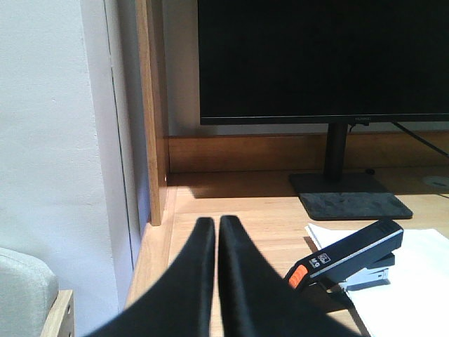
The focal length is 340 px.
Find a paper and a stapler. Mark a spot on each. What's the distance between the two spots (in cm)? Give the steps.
Paper: at (407, 307), depth ≈ 37.0 cm
Stapler: at (354, 263), depth ≈ 38.2 cm
Difference across the image ≈ 6.7 cm
Depth difference = 38.2 - 37.0 = 1.2 cm
Distance = √(difference across the image² + depth difference²) = √(6.7² + 1.2²) = 6.8 cm
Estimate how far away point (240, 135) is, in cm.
72.1
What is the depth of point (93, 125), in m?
0.49
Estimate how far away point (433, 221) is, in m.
0.55
